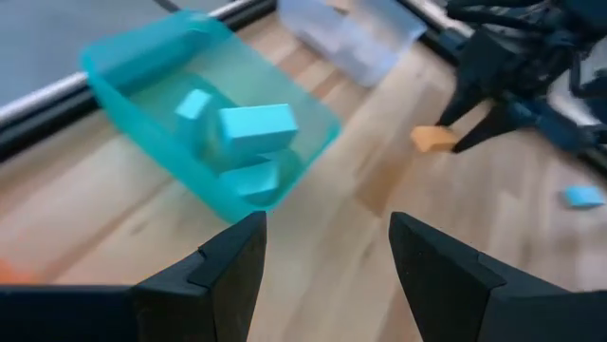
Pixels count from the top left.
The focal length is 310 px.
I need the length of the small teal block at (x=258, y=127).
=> Maybe 6.3cm.
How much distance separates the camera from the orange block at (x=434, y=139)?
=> Somewhere near 33.6cm.
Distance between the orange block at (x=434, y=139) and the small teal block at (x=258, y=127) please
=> Straight line: 20.0cm.
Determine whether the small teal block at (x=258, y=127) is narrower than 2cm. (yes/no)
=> No.
